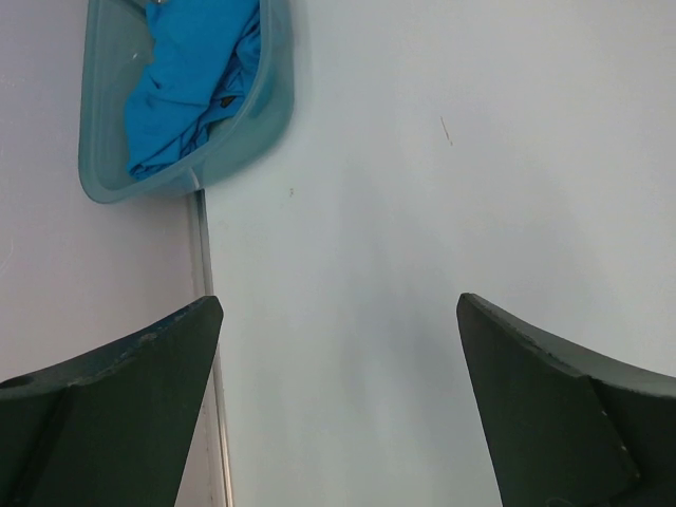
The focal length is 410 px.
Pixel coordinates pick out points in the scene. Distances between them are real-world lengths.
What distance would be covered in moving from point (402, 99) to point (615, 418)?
29.2 centimetres

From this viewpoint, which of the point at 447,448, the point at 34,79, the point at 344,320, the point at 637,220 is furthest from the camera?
the point at 34,79

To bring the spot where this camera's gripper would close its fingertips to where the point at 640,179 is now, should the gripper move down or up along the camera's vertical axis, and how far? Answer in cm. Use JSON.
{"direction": "up", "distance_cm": 6.1}

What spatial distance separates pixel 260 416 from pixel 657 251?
11.51 inches

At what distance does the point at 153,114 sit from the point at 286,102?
160 mm

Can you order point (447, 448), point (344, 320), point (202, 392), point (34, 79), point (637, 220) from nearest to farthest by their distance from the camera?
point (202, 392) < point (637, 220) < point (447, 448) < point (344, 320) < point (34, 79)

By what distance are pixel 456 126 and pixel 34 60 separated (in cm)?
41.4

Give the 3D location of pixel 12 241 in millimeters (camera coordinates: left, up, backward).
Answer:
(271, 13, -336)

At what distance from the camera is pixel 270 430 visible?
324mm

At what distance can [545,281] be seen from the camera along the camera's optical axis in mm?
243

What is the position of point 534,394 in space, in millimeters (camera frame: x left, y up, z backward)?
(-43, -31, -92)

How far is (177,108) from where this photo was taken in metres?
0.406

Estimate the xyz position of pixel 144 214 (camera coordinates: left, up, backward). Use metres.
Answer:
(0.219, 0.047, -0.456)

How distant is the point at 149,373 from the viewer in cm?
9.6

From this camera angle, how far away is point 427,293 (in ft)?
0.914

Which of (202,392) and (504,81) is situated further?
(504,81)

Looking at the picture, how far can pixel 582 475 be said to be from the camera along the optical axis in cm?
7.5

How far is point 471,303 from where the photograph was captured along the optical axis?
0.138m

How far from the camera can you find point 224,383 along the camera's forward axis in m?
0.360

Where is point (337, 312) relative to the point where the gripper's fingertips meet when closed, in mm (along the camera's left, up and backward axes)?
(1, -24, -163)

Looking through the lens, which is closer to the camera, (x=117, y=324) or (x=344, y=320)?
(x=344, y=320)

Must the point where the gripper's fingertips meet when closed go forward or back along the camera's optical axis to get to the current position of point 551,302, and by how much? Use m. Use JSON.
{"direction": "forward", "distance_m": 0.090}

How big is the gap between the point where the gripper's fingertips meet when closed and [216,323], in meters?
0.043

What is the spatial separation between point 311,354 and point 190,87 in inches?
11.08

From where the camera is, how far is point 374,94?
33.2cm

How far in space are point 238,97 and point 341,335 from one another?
0.845ft

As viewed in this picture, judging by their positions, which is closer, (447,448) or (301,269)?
(447,448)
